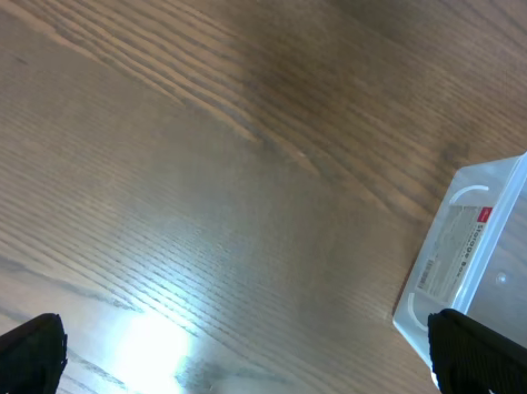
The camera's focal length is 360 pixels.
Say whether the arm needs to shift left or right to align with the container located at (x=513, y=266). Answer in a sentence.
In this image, the container located at (x=513, y=266) sits on the gripper's right.
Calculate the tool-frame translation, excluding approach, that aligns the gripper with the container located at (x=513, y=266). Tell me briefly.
Move 24.3 cm right and 13.6 cm down.
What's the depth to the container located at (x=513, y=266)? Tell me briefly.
The container located at (x=513, y=266) sits 34.3 cm from the camera.
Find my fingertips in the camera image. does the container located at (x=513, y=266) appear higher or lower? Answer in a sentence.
The container located at (x=513, y=266) is higher in the camera image.
